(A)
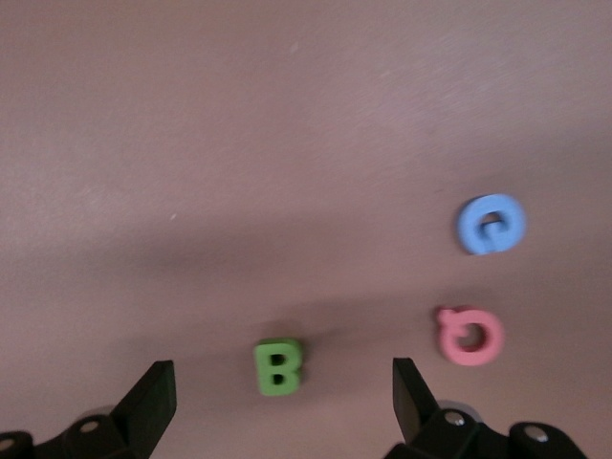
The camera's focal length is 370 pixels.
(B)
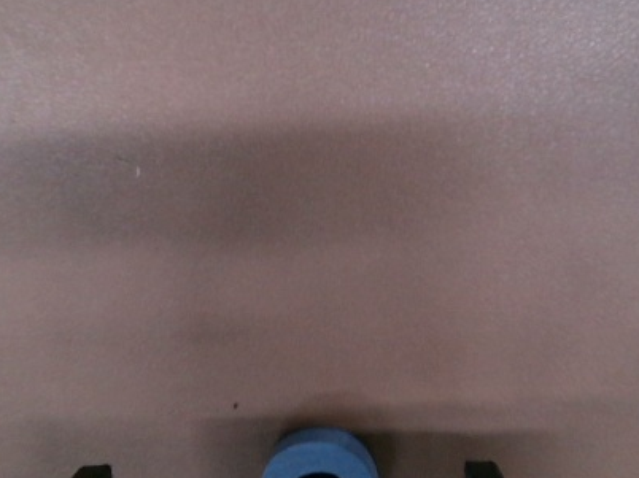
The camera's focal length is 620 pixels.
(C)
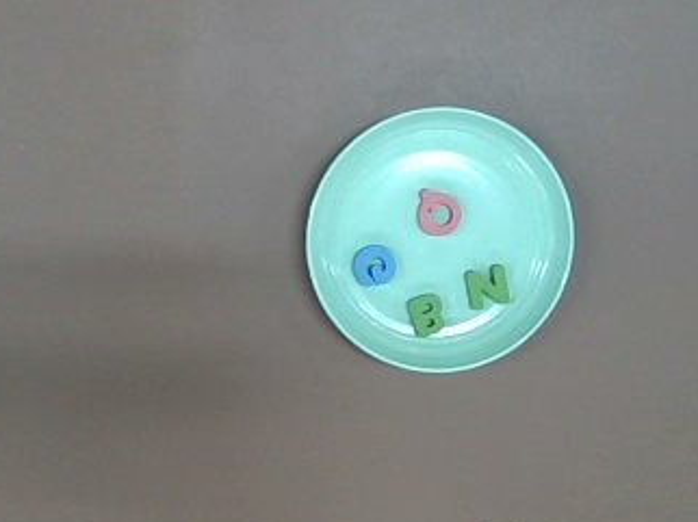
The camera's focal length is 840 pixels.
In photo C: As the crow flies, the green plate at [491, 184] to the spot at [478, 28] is 11.7 cm.
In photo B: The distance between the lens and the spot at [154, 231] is 15.7 cm.
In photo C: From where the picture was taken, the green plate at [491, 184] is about 64.2 cm away.
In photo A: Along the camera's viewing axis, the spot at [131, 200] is 20.0 cm out.
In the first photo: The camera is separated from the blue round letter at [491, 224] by 19.1 cm.
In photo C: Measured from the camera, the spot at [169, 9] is 61.2 cm away.
